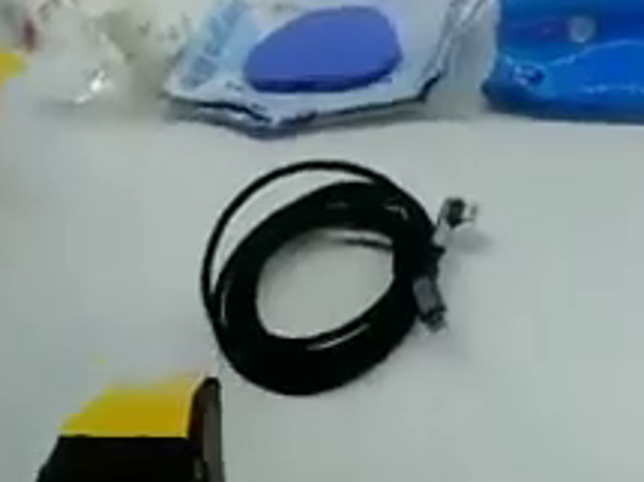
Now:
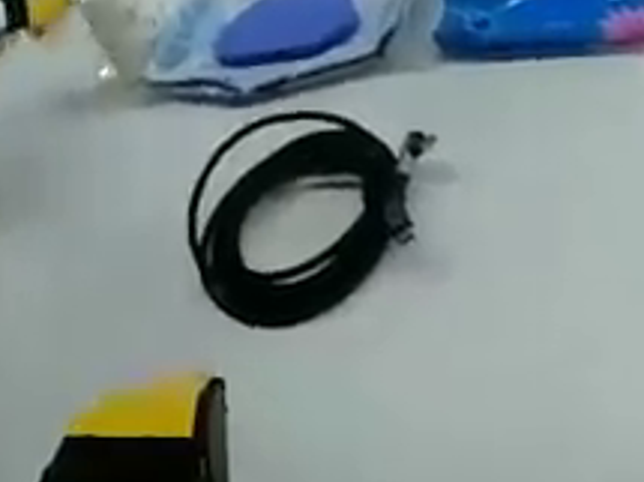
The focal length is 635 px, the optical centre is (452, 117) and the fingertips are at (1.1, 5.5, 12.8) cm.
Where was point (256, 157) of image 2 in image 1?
[279, 202]
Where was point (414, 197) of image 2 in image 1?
[448, 271]
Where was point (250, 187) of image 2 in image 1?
[270, 235]
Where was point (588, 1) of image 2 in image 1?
out of view
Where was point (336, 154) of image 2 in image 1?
[367, 208]
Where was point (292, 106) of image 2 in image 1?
[321, 149]
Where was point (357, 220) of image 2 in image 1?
[385, 292]
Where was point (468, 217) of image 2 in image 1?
[507, 297]
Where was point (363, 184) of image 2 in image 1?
[394, 249]
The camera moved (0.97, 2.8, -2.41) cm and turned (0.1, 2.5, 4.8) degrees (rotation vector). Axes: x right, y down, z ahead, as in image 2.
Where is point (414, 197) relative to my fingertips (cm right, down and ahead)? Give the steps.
In image 1: (448, 271)
Lens distortion: small
Without the rotation = (448, 271) rotated by (-0.1, -2.5, -4.8) degrees = (433, 273)
Parallax in y = 273 - 197 = 76 px
Pixels from centre = 273 - 117 = 156 px
Depth = (focal length × move down - pixels from centre × move ahead) / parallax = (635 × 2.8 - 156 × (-2.41)) / 76 = (1778 - (-375.96)) / 76 = 2153.96 / 76 = 28.3 cm
Right of the camera = (x - centre x) × depth / focal length = (414 - 452) × 28.3 / 635 = -1.7 cm
Down from the camera = (y - centre y) × depth / focal length = (197 - 117) × 28.3 / 635 = 3.6 cm
From the fingertips = (right, down, depth) - fingertips = (-1.7, 3.6, 28.3) - (1.1, 5.5, 12.8) = (-2.8, -1.9, 15.5) cm
Between the fingers? no
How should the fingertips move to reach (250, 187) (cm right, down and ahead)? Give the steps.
In image 1: (270, 235)
Lens distortion: small
Without the rotation = (270, 235) rotated by (-0.1, -2.5, -4.8) degrees = (250, 254)
Parallax in y = 254 - 187 = 67 px
Pixels from centre = 254 - 117 = 137 px
Depth = (focal length × move down - pixels from centre × move ahead) / parallax = (635 × 2.8 - 137 × (-2.41)) / 67 = (1778 - (-330.17)) / 67 = 2108.17 / 67 = 31.5 cm
Right of the camera ≈ -10.4 cm
Down from the camera ≈ 3.6 cm
From the fingertips = (right, down, depth) - fingertips = (-10.4, 3.6, 31.5) - (1.1, 5.5, 12.8) = (-11.5, -1.9, 18.7) cm
Between the fingers? no
